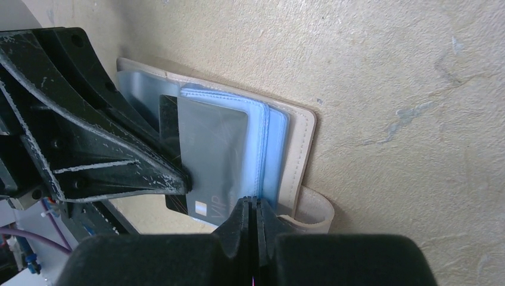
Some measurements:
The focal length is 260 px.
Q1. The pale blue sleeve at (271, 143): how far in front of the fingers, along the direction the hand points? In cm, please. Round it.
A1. about 1 cm

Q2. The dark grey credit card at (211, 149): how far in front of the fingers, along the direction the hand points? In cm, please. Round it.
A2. about 2 cm

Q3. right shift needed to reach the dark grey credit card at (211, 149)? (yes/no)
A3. no

